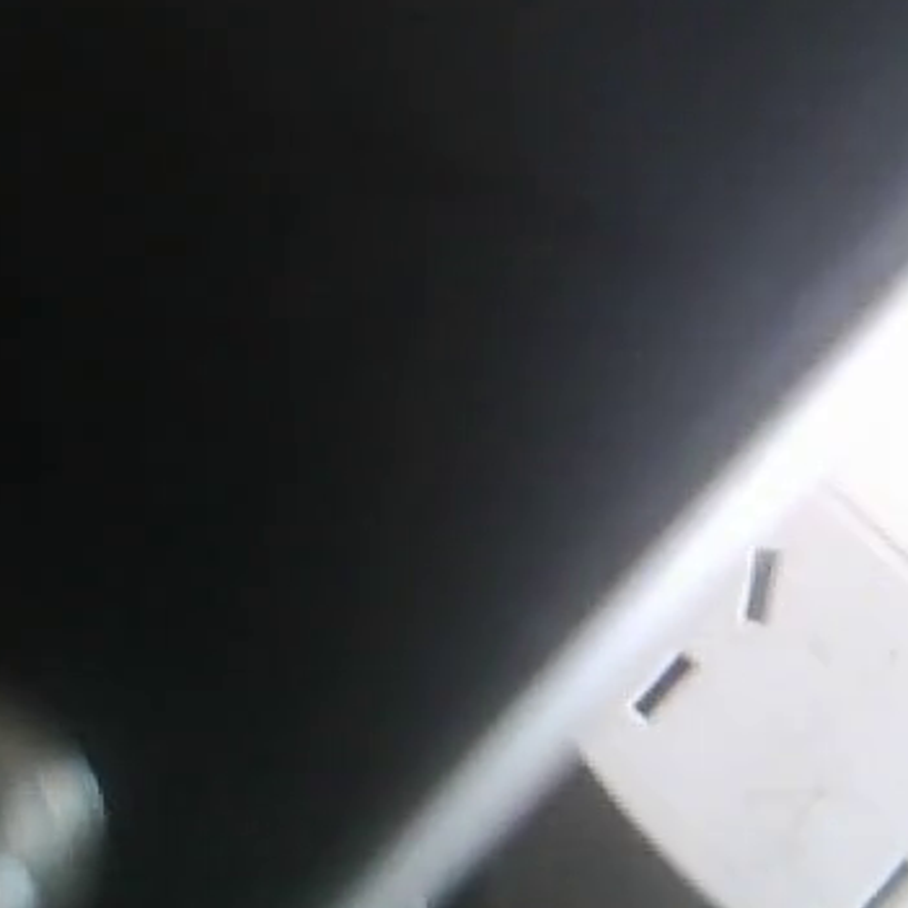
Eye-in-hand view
Camera distance of the power strip located at column 873, row 767?
Answer:
0.144 meters.
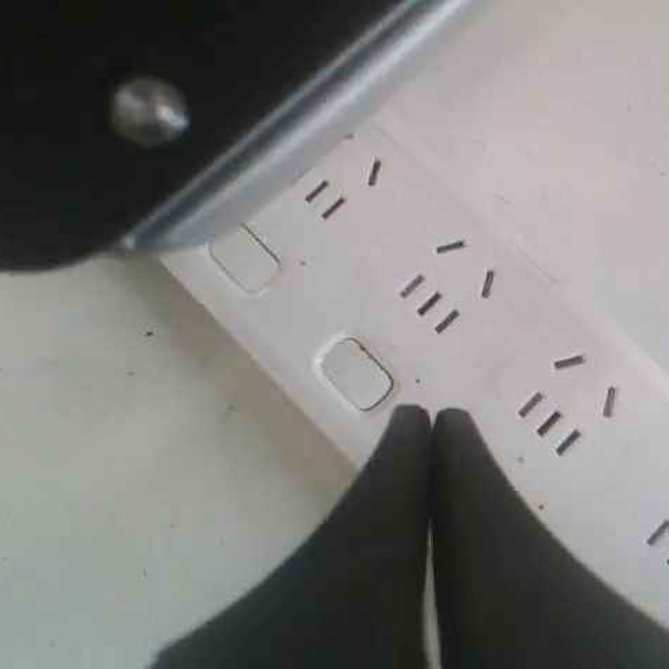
Camera distance of the strip located at column 591, row 418?
Answer:
0.184 meters.
